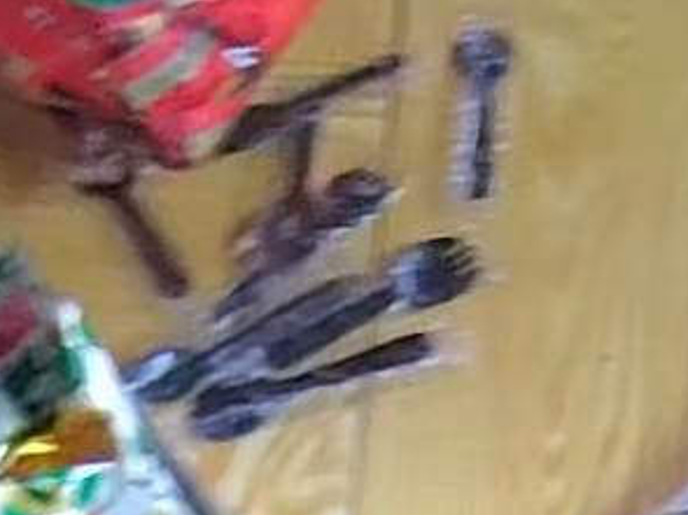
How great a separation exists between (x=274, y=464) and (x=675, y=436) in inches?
6.85

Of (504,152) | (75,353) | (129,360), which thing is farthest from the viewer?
(504,152)

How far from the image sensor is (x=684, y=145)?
0.657 m

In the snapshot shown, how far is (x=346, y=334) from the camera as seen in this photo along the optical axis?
609mm

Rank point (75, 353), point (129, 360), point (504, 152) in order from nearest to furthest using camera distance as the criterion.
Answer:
point (75, 353), point (129, 360), point (504, 152)

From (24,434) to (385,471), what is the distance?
0.190m

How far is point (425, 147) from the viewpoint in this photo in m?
0.662

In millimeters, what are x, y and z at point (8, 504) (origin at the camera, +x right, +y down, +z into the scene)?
(-94, 69, 380)

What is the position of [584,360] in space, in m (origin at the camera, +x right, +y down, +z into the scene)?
(0.108, 0.046, 0.592)

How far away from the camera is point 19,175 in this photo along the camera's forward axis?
0.699m

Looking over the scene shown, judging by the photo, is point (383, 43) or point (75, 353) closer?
point (75, 353)

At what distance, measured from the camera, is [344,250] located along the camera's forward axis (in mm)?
636

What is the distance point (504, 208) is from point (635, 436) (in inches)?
5.15

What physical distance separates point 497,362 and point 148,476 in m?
0.206

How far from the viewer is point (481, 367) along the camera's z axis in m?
0.595

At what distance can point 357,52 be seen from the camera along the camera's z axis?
703mm

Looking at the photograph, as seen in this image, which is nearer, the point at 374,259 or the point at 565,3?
the point at 374,259

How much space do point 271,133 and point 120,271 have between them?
0.105m

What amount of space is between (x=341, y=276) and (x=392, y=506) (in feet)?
0.385

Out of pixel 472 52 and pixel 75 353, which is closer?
pixel 75 353

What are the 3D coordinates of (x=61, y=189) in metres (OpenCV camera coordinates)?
(-0.143, -0.034, 0.686)

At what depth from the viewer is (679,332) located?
1.956 ft

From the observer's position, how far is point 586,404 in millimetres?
580
